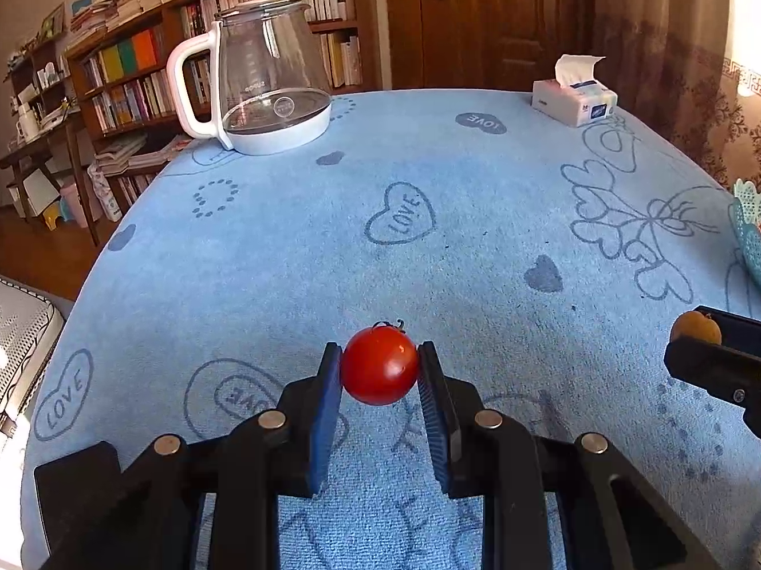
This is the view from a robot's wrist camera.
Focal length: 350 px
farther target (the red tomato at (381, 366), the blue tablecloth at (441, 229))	the blue tablecloth
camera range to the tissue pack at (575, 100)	41 cm
